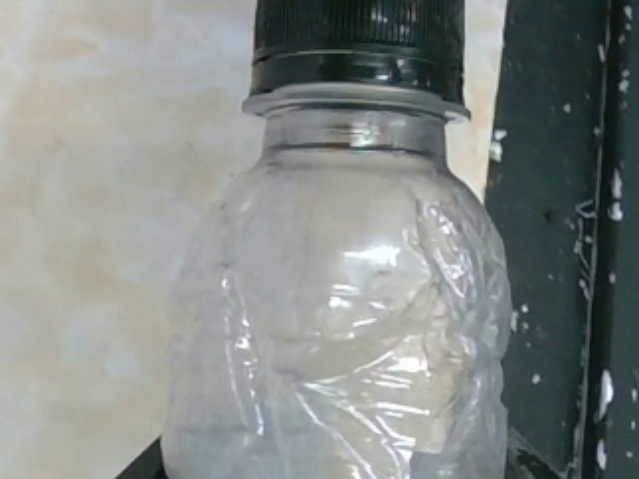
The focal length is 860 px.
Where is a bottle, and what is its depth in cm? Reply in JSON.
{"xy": [335, 420], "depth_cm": 10.2}
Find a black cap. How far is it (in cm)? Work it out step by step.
Location: (359, 14)
Edge pixels: (256, 23), (461, 33)
Apparent size = √((461 − 256)² + (33 − 23)²) = 205 px
Actual size ≈ 2.7 cm
Distance = focal length × actual size ÷ apparent size = 860 × 2.7 ÷ 205 = 11.3 cm
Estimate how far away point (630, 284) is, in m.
0.257
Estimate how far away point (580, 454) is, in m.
0.251
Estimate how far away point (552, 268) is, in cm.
27.3
